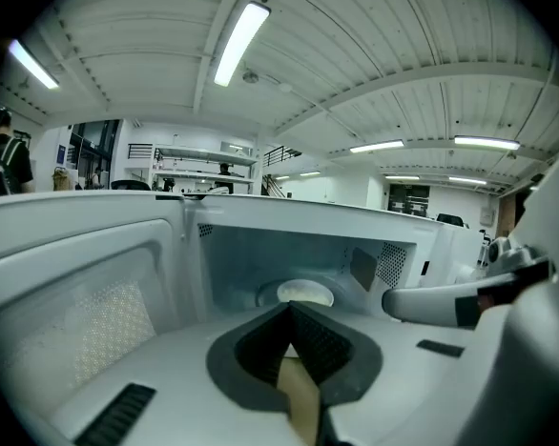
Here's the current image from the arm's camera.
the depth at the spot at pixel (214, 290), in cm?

21.7 cm

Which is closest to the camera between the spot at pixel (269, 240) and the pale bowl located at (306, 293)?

the pale bowl located at (306, 293)

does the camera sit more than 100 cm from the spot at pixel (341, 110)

yep

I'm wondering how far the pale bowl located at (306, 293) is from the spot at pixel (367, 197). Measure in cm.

546.8 cm

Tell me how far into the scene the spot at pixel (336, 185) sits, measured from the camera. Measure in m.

5.477 m

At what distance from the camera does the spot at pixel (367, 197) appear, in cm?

462.9 cm

